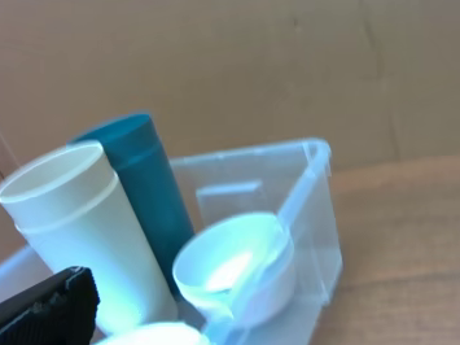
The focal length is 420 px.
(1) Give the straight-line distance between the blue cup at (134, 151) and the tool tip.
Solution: ~36.6cm
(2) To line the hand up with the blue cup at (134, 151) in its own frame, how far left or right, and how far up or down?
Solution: left by 16.0cm, then down by 11.7cm
